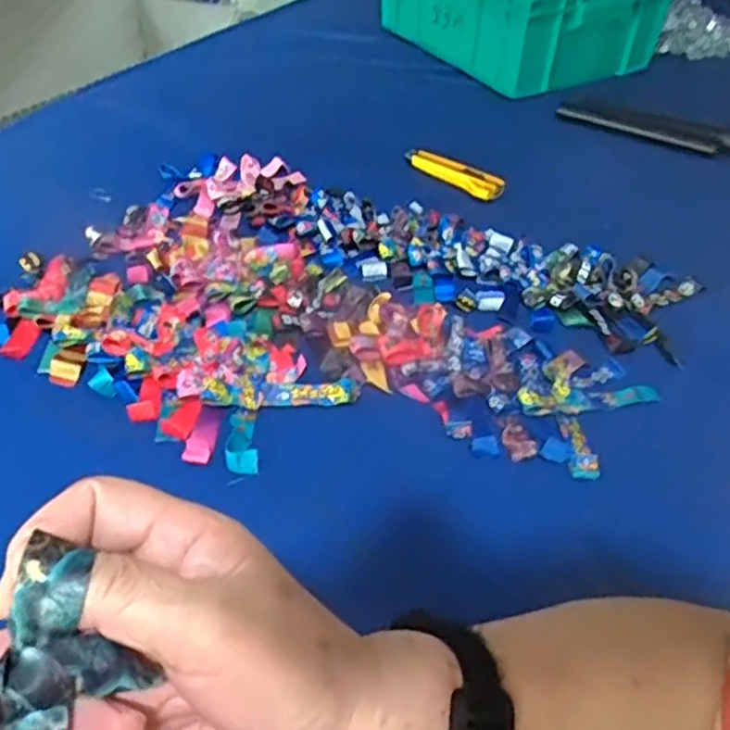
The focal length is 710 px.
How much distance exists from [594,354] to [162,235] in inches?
18.05

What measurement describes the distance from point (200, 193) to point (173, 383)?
327mm

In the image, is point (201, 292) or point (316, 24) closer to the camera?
point (201, 292)

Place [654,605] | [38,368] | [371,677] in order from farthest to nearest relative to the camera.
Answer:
[38,368]
[654,605]
[371,677]

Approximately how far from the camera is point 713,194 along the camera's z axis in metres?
1.021

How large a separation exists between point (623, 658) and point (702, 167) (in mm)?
814

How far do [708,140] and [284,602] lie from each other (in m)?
0.868

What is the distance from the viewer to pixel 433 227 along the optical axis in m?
0.774

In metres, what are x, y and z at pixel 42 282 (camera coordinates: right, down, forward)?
(-0.319, -0.082, 0.696)

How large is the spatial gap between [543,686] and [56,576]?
7.80 inches

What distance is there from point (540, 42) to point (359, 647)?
98.4 centimetres

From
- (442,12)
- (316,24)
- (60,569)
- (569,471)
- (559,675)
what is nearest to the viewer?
(60,569)

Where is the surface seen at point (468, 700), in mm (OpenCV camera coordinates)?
(40, 131, 275)

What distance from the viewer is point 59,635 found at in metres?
0.213

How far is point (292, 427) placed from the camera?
58.0 centimetres

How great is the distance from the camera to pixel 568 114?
1.003m

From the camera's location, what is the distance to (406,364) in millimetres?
612

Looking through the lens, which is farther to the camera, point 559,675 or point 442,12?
point 442,12

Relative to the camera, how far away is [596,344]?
2.107 feet

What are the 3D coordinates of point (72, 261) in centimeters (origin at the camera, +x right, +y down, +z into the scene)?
(-29.6, -10.5, 71.4)

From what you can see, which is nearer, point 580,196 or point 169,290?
point 169,290

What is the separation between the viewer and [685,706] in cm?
32.1

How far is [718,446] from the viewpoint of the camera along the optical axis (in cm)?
58.8
